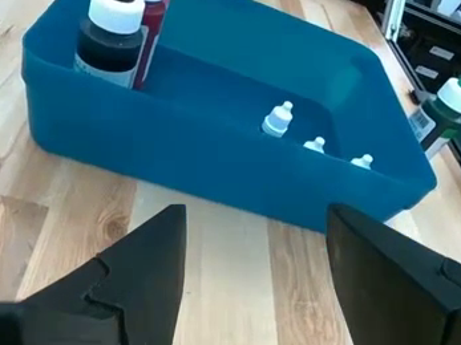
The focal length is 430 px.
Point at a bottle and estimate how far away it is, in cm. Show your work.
Location: (109, 40)
Edges: (90, 5), (141, 20)
Apparent size = √((141 - 90)² + (20 - 5)²) = 53 px
True size ≈ 2.7 cm
Distance = focal length × true size / apparent size = 430 × 2.7 / 53 = 21.9 cm
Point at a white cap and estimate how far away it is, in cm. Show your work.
Location: (116, 15)
Edges: (90, 1), (141, 20)
Apparent size = √((141 - 90)² + (20 - 1)²) = 54 px
True size ≈ 2.7 cm
Distance = focal length × true size / apparent size = 430 × 2.7 / 54 = 21.5 cm
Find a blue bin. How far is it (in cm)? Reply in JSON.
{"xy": [246, 59], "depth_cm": 40.5}
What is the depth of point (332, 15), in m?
0.644
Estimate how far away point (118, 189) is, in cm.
26.1
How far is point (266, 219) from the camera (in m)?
0.289
